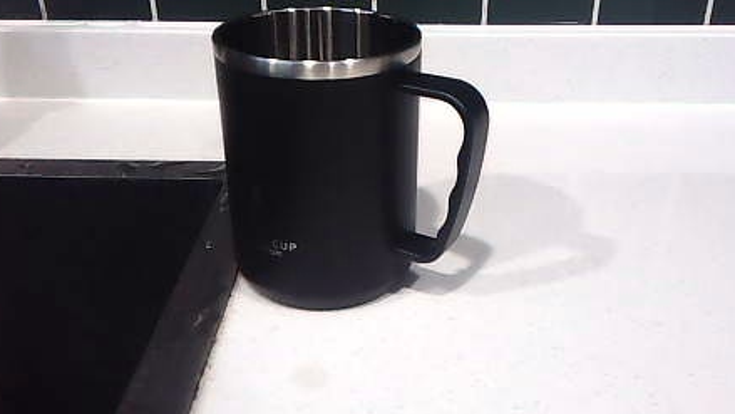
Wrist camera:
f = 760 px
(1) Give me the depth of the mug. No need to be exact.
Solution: 274 millimetres
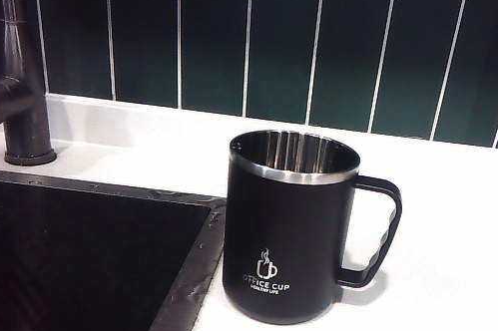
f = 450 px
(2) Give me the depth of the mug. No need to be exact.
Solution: 254 millimetres
